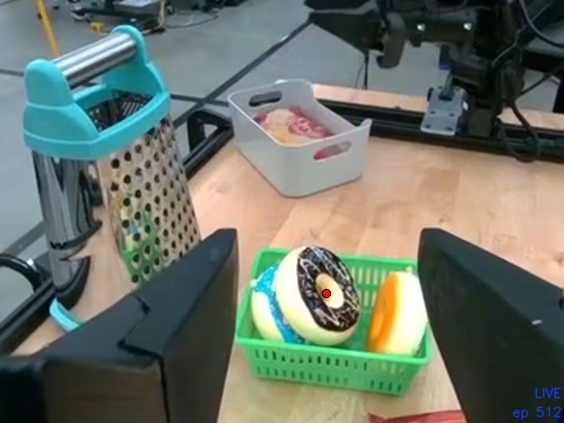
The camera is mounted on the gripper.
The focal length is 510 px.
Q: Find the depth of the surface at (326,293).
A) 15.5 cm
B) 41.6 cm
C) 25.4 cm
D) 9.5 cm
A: B) 41.6 cm
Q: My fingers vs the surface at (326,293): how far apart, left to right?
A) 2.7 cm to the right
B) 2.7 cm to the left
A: A) 2.7 cm to the right
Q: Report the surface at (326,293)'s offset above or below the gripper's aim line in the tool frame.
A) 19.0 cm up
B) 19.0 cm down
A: B) 19.0 cm down
